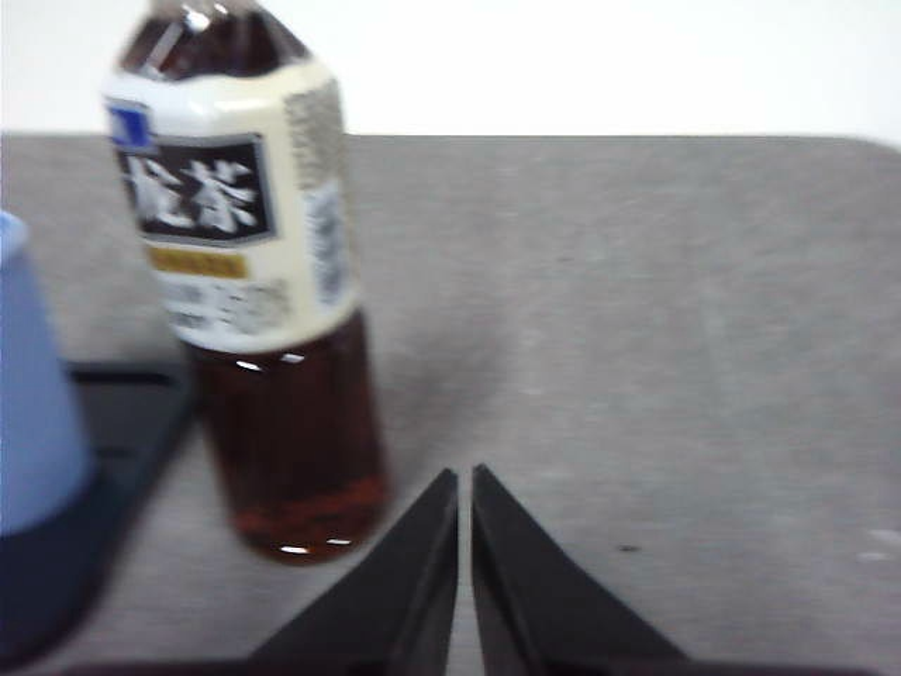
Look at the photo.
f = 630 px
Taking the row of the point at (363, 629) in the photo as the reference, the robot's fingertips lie above it.
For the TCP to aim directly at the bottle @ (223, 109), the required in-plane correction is 58 mm left and 68 mm up.
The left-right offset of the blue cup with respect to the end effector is 158 mm left.
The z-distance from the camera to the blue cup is 241 mm.
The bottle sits 154 mm from the camera.
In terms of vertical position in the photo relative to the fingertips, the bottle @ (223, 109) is further up.
